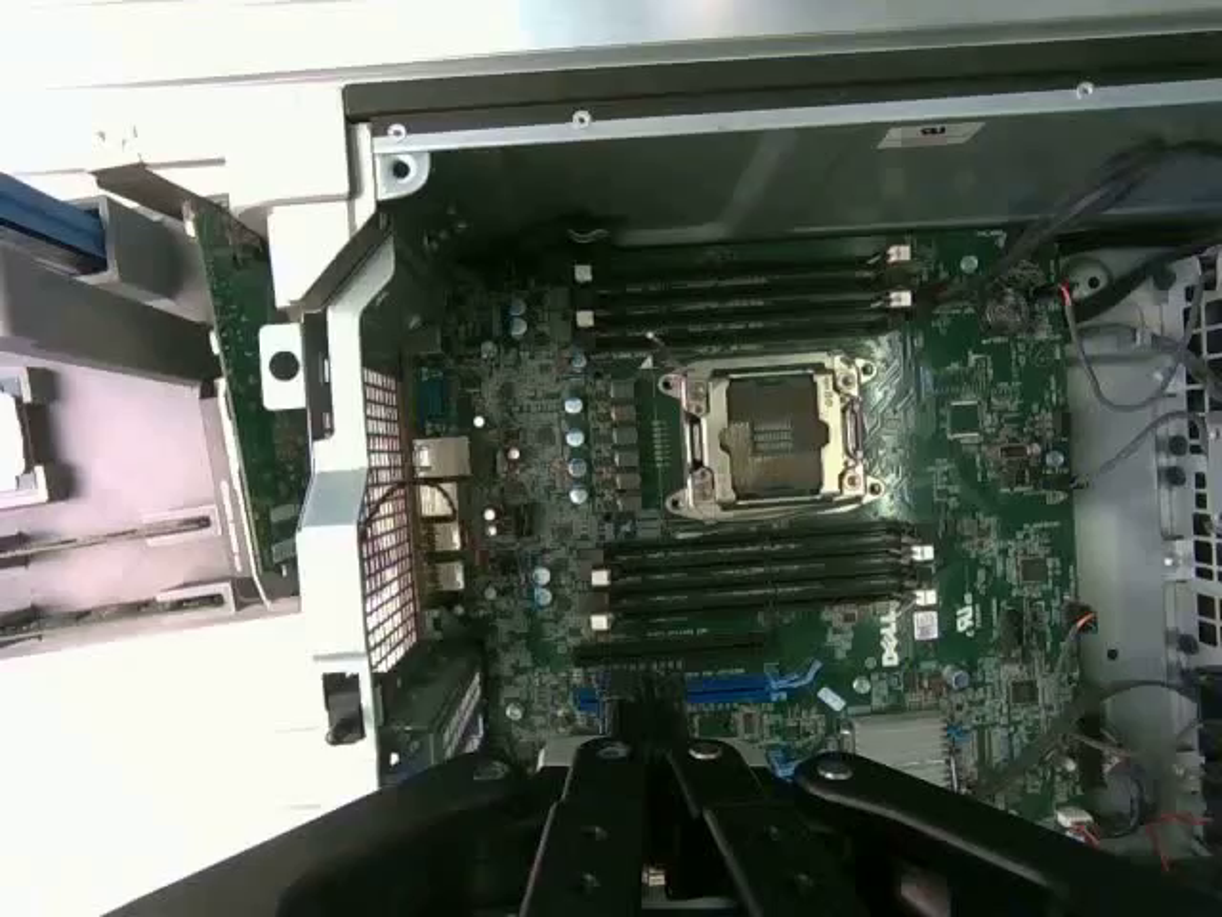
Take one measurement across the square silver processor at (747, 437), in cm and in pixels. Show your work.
True span ≈ 8.3 cm
Endpoints: (684, 442), (861, 430)
Span in pixels = √((861 - 684)² + (442 - 430)²) = 177 px
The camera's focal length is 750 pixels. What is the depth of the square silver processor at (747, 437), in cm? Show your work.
Depth = focal length × true span / span in pixels = 750 × 8.3 / 177 = 35.2 cm
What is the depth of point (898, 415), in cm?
35.3
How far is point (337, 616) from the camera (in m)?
0.202
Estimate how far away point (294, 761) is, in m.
0.373
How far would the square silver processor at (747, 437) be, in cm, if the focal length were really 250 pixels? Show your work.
Depth = focal length × true span / span in pixels = 250 × 8.3 / 177 = 11.7 cm
